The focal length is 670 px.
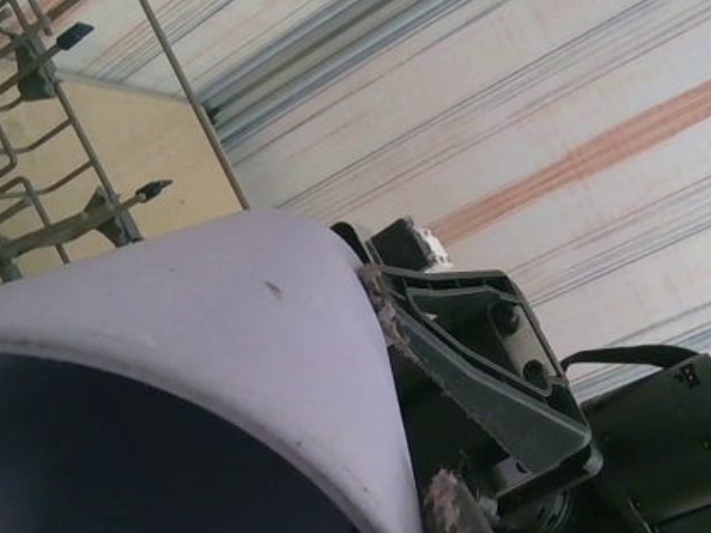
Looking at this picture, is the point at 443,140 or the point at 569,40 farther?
the point at 443,140

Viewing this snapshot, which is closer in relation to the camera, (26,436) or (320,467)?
(320,467)

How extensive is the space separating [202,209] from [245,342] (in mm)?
615

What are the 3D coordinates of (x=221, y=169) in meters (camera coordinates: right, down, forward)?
(-0.146, -0.106, 0.748)

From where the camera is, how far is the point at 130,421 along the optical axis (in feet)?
0.476

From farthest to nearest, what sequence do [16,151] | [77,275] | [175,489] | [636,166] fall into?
[636,166], [16,151], [175,489], [77,275]

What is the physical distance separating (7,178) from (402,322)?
16.14 inches

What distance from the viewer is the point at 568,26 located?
69.2cm

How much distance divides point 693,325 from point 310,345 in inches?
27.36

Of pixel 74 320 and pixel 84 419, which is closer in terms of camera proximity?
pixel 74 320

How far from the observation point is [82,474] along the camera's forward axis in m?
0.136

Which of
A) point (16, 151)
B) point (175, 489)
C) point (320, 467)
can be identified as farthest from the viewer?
point (16, 151)

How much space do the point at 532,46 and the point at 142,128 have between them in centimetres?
40.9

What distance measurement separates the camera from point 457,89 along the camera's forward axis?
73.9 cm

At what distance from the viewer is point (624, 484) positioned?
0.273m

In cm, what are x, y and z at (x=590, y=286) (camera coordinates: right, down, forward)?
(25.9, 2.1, 71.5)

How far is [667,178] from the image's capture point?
2.219 ft

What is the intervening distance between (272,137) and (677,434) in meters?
0.641

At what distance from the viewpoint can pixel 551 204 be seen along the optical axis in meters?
0.719

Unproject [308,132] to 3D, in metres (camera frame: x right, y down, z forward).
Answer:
(-0.054, -0.159, 0.804)

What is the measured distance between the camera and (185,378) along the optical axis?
2.56 inches

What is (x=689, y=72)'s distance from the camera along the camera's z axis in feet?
2.159

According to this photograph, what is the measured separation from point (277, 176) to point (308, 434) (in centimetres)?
77.2
